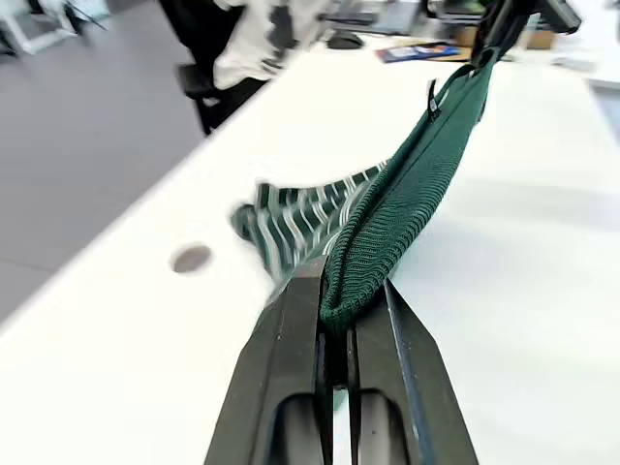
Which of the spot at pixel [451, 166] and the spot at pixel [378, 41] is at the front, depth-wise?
spot at pixel [451, 166]
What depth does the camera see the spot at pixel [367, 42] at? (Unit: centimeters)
89.7
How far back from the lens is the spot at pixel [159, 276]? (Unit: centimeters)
39.1
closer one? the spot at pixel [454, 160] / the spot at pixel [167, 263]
spot at pixel [454, 160]
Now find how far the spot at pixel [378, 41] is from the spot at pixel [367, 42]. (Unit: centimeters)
3.2
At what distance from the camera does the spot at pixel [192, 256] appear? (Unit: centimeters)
40.6
